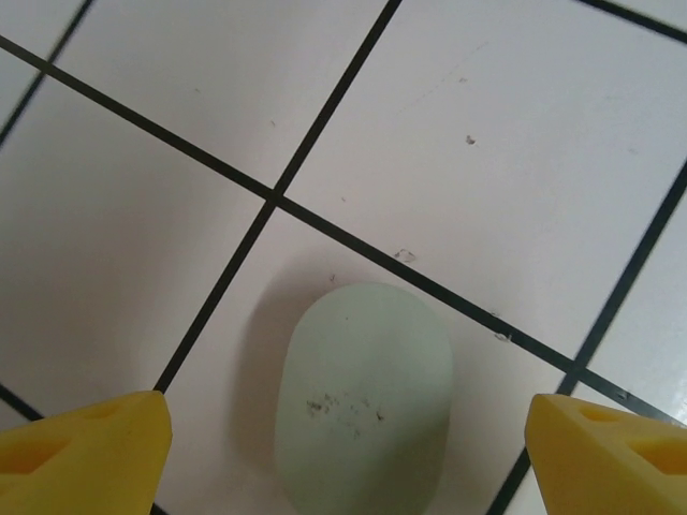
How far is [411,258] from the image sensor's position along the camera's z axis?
4.92 inches

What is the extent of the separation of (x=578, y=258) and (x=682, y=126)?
4.8 centimetres

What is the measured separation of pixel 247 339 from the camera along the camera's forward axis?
0.13 m

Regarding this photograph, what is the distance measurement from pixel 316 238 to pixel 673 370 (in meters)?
0.10

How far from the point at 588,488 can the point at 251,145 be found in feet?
0.40

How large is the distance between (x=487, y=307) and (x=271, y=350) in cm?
6.5

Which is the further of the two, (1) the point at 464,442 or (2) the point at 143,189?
(2) the point at 143,189

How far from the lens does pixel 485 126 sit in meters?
0.13

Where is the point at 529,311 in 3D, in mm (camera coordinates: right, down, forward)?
(53, 15, 119)

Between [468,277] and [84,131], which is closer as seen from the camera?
[468,277]

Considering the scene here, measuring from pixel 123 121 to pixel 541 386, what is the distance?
15.5cm

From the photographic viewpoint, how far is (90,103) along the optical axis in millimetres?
146

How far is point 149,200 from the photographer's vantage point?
0.14 metres

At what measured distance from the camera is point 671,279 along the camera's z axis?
11.5 cm

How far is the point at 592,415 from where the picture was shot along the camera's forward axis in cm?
8.2

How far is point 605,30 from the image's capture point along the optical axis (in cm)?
12.5

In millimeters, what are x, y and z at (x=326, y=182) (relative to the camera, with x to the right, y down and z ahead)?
(-4, -24, 131)

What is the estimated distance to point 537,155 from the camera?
0.12 m

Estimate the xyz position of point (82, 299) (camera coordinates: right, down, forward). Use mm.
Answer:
(-85, 13, 138)

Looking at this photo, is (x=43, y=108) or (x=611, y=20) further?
(x=43, y=108)

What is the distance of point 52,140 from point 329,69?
0.10 metres
